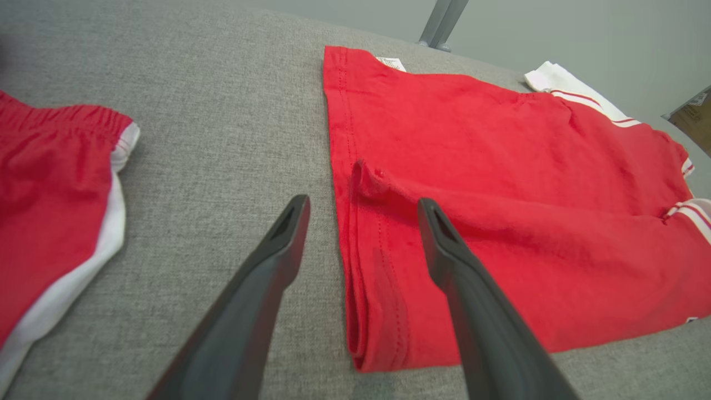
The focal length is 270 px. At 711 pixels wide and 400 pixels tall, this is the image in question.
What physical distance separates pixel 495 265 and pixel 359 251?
0.075 m

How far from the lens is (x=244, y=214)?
0.399ft

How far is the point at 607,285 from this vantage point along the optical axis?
149 millimetres

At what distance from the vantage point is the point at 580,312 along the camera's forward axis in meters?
0.135

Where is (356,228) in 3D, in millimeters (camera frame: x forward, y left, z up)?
(127, -1, -17)

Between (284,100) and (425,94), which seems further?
(425,94)

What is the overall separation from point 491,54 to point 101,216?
28.10 inches

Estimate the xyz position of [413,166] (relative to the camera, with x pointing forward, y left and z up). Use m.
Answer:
(0.166, -0.036, 0.015)

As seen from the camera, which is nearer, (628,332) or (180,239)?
(180,239)

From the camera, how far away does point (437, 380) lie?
10.9cm

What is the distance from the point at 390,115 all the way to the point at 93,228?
162 millimetres

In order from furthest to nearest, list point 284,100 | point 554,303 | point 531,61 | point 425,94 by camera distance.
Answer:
point 531,61, point 425,94, point 284,100, point 554,303

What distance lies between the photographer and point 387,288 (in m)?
0.116

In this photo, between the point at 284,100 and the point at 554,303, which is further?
the point at 284,100

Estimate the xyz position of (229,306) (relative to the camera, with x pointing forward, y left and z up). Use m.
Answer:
(0.063, 0.030, -0.027)

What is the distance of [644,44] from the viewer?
1.918 feet

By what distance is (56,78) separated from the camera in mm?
134

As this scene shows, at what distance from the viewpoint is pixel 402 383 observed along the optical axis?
0.106m

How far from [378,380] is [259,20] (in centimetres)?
24.9

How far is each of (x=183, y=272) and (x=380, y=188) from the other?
8.9cm

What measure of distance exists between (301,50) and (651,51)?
88.4cm

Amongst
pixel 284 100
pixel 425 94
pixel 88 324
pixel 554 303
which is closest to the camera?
pixel 88 324

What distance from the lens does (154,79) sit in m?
0.150
